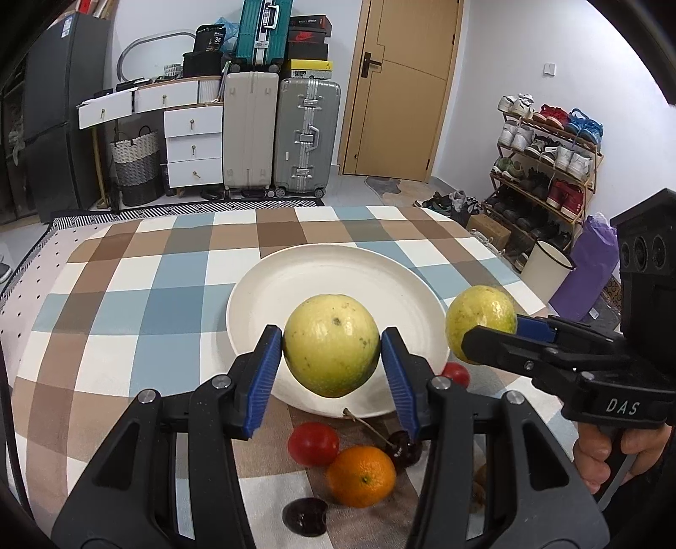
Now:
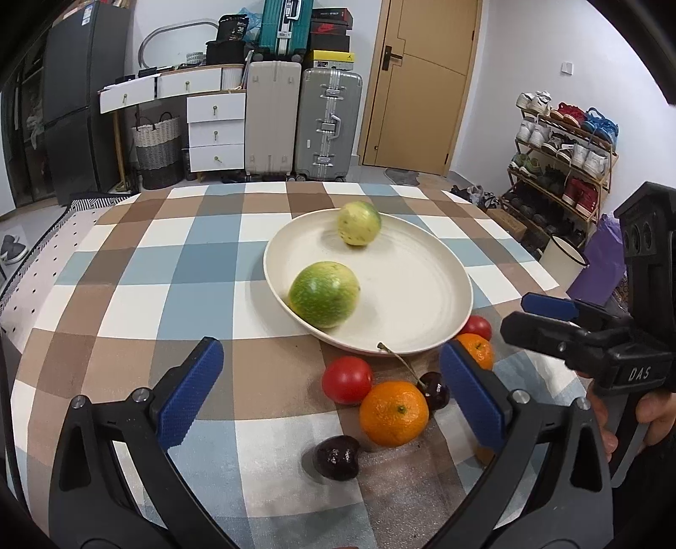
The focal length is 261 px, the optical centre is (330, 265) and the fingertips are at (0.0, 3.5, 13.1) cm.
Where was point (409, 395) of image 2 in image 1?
[373, 464]
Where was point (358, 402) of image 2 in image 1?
[325, 468]
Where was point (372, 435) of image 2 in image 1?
[339, 499]
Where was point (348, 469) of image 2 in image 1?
[315, 529]
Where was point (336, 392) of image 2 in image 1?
[302, 458]
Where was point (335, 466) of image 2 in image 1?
[302, 528]
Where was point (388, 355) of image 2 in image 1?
[353, 420]
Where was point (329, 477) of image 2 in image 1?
[298, 533]
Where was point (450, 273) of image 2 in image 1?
[426, 310]
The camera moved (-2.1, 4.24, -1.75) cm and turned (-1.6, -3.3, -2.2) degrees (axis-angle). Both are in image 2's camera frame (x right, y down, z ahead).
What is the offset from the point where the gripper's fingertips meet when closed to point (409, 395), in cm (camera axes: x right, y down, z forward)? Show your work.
Match in image 1: (373, 464)
Lens distortion: too large to triangulate
Depth: about 15.1 cm
Right of the camera: about 5.2 cm
Down from the camera: about 8.6 cm
Offset = (right, down, depth) - fingertips = (5.2, 8.6, 15.1) - (0.0, 3.5, 13.1) = (5.2, 5.1, 2.0) cm
Between the fingers? no
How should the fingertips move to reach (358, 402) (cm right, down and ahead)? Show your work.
Match in image 1: (325, 468)
Lens distortion: too large to triangulate
Depth: about 17.0 cm
Right of the camera: about 2.1 cm
Down from the camera: about 10.0 cm
Offset = (right, down, depth) - fingertips = (2.1, 10.0, 17.0) - (0.0, 3.5, 13.1) = (2.1, 6.5, 3.9) cm
Between the fingers? no
